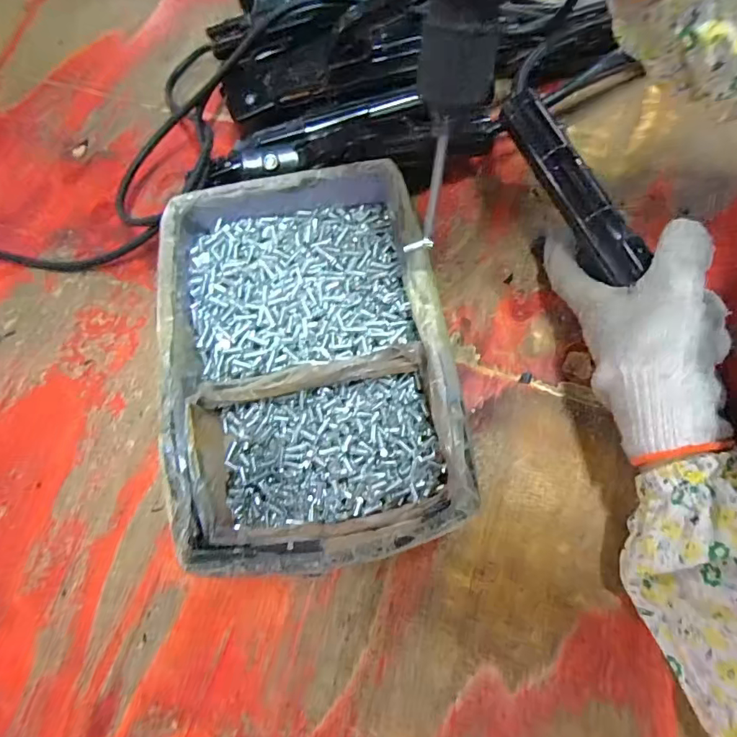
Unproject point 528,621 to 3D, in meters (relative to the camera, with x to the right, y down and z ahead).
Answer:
(0.097, 0.153, 0.275)

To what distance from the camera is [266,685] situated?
0.879ft

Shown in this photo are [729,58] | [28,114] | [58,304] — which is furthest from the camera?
[28,114]

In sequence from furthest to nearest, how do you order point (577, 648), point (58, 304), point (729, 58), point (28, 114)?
1. point (28, 114)
2. point (58, 304)
3. point (577, 648)
4. point (729, 58)

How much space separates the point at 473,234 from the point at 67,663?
1.339 feet

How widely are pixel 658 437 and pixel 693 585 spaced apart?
0.077 meters

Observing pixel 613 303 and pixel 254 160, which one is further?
pixel 254 160

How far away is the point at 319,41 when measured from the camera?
1.277 feet

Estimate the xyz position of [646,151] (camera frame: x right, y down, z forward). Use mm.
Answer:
(237, -184, 386)

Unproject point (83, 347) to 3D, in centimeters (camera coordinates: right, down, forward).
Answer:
(-22.3, -1.7, 35.5)

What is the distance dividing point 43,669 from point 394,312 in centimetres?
31.7

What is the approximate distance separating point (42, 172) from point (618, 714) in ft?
1.986

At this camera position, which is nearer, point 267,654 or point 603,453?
point 267,654

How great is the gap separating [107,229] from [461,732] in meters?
0.451

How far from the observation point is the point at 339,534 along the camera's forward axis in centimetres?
24.7

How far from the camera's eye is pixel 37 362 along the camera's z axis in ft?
1.151

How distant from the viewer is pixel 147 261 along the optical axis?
0.380 metres

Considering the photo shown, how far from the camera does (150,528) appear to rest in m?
0.304

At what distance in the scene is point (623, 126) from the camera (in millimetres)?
399

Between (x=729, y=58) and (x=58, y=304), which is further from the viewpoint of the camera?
(x=58, y=304)

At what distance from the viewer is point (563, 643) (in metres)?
0.269

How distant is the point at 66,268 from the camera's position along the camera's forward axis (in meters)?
0.380

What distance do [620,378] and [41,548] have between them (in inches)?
15.08
